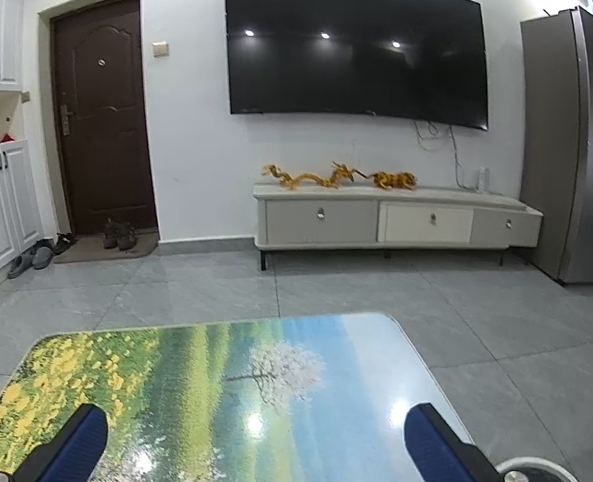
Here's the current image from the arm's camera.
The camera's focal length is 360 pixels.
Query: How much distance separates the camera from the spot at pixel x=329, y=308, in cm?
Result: Approx. 151.0 cm.
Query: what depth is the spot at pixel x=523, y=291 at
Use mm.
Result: Approx. 1717 mm.
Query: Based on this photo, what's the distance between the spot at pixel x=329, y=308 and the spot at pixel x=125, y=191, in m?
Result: Approx. 1.926 m.
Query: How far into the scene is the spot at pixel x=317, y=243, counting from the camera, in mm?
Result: Approx. 1879 mm.
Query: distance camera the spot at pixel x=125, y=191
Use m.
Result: Approx. 2.540 m.
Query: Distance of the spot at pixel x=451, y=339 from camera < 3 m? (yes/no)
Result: Yes.
